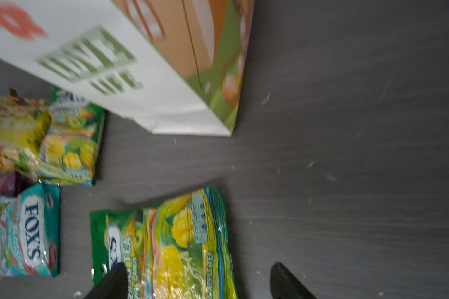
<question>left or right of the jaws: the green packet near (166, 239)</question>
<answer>left</answer>
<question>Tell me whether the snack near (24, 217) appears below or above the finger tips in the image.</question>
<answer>above</answer>
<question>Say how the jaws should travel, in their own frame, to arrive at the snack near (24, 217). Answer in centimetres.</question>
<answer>25.3 centimeters left, 11.3 centimeters down, 16.4 centimeters forward</answer>
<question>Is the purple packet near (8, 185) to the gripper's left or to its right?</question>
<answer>left</answer>
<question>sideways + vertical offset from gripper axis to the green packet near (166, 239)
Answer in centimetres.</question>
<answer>2.8 centimeters left, 5.8 centimeters down</answer>
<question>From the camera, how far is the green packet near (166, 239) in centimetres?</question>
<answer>approximately 18.6 centimeters</answer>
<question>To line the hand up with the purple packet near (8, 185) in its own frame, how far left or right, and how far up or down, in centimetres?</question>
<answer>33.9 centimeters left, 11.0 centimeters down</answer>
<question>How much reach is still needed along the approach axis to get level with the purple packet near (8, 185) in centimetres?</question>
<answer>approximately 24.0 centimeters</answer>
